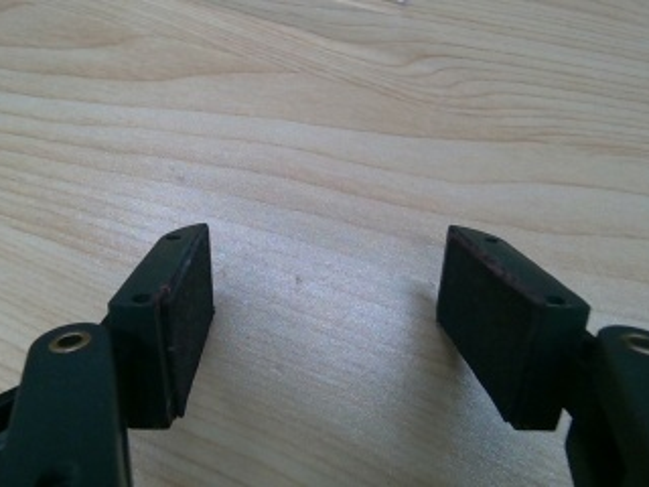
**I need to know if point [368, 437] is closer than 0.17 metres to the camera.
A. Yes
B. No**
A

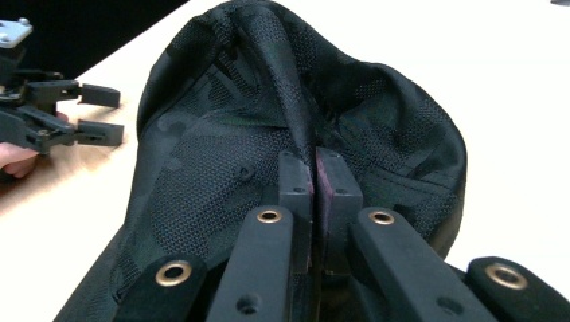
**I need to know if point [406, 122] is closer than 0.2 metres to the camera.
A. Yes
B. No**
A

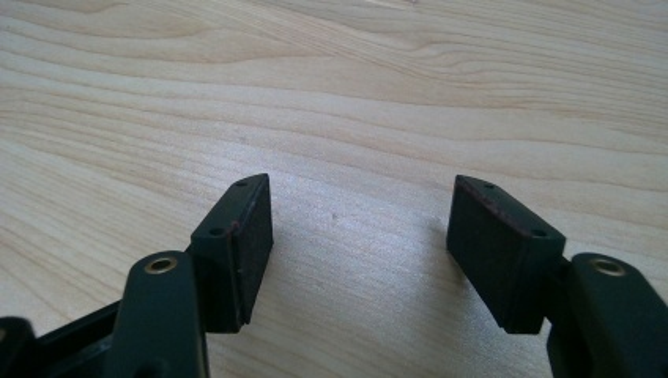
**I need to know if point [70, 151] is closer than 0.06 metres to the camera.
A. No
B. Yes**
A

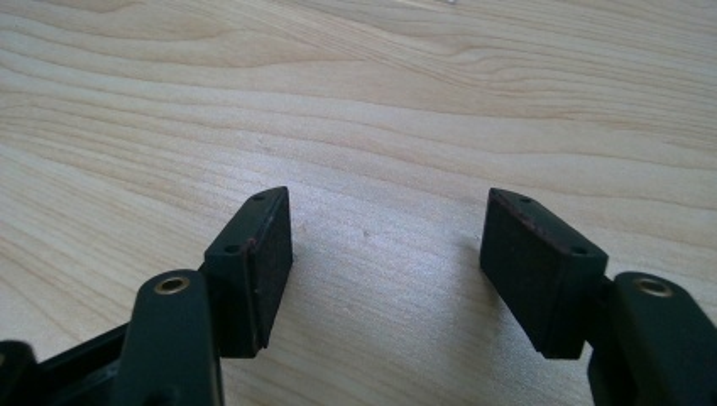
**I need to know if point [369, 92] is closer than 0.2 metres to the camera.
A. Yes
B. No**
A

